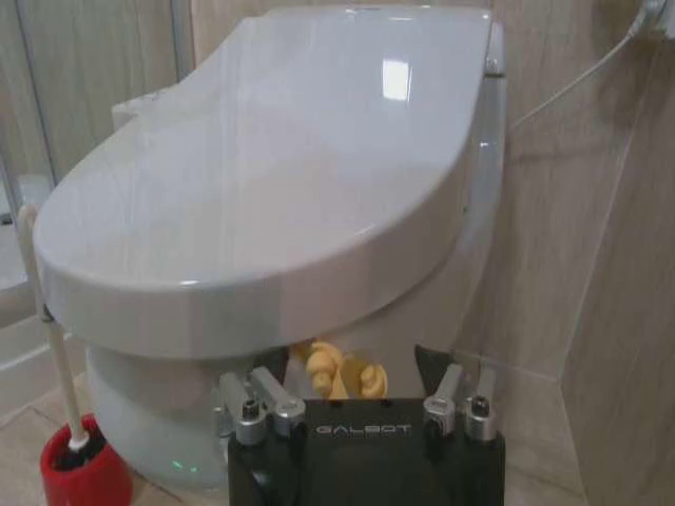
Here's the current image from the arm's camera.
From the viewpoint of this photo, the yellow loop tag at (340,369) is 190 mm away.
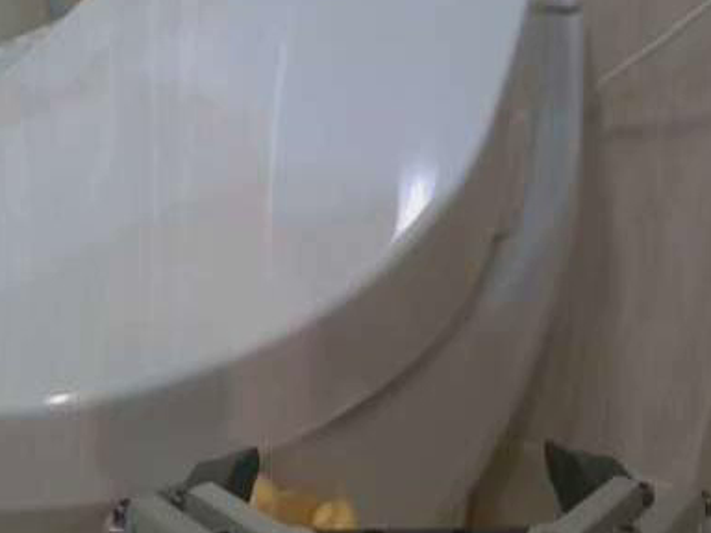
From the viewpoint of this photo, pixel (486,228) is 369 mm away.
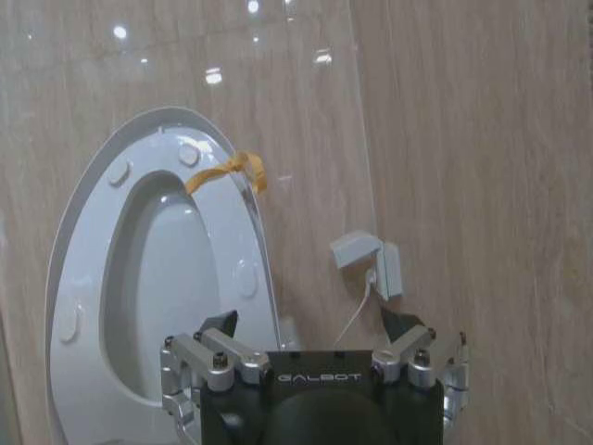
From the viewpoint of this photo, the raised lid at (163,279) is 564 mm away.
